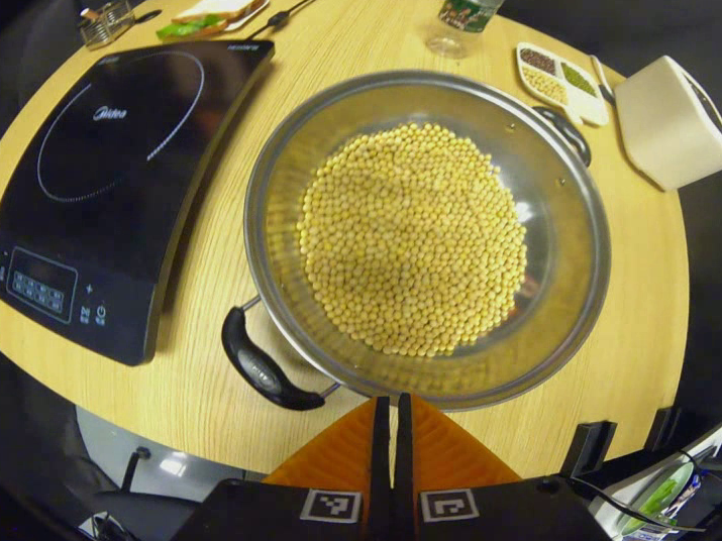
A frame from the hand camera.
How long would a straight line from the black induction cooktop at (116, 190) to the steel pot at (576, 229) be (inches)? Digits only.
15
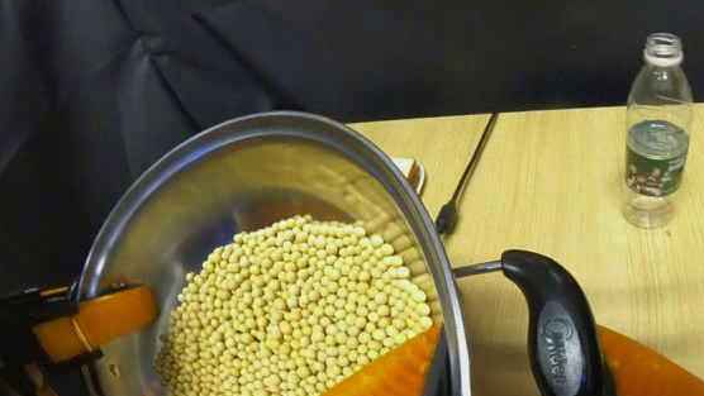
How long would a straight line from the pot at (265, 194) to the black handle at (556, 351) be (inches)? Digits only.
8
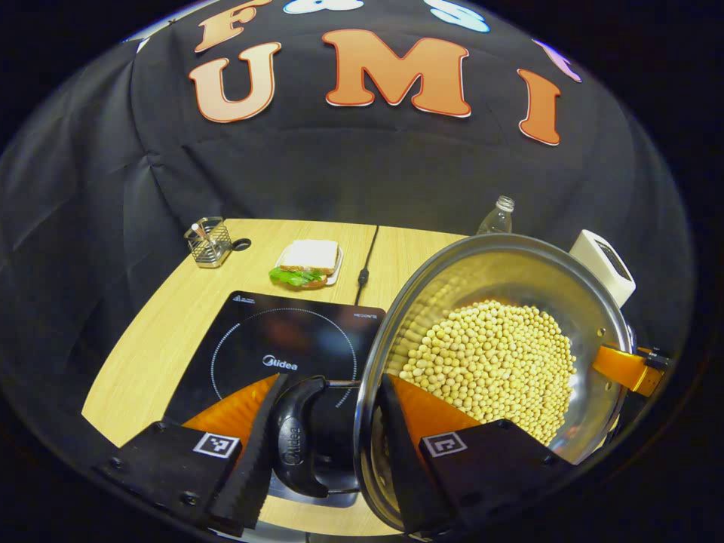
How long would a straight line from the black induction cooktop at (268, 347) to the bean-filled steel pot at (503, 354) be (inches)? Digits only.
11
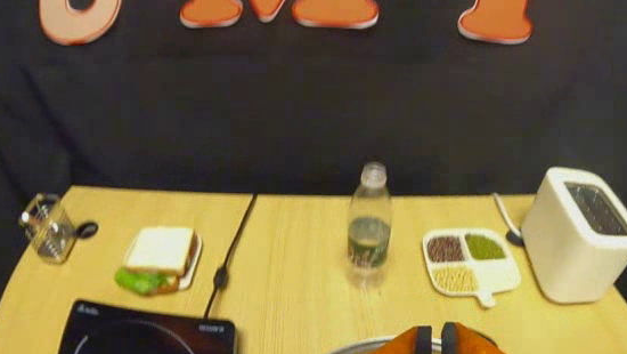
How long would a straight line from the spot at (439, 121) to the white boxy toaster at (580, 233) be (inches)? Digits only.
14
